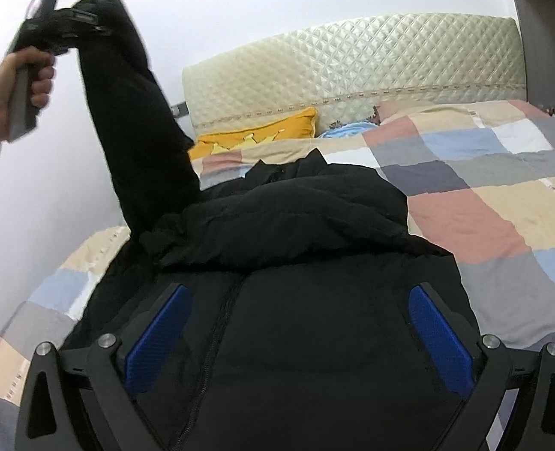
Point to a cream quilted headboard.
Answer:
(353,64)

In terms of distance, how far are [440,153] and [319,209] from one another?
1.665 ft

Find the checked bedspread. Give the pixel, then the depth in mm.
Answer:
(516,201), 374 mm

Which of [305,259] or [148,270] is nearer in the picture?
[305,259]

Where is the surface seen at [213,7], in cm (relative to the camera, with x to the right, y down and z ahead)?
(-37.1, -113.7, 101.3)

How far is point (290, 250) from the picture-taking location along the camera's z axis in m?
0.355

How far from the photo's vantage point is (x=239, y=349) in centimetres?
26.0

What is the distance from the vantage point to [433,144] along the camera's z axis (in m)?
0.652

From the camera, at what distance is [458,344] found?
0.209 ft

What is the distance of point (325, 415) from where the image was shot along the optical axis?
179 mm

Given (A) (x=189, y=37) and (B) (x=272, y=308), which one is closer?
(B) (x=272, y=308)

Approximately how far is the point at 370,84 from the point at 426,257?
0.957m

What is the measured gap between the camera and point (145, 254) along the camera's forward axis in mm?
466

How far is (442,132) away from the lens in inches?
26.25

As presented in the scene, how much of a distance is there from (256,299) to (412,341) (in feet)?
0.621

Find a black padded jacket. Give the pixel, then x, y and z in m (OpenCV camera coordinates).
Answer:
(302,269), at (0.032, 0.058, 0.344)

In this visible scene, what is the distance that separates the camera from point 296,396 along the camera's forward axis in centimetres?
20.0

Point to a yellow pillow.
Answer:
(259, 132)

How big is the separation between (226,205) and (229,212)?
24mm

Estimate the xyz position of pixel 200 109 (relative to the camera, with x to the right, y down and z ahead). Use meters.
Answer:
(-0.422, -0.611, 1.287)

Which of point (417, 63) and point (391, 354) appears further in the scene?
point (417, 63)
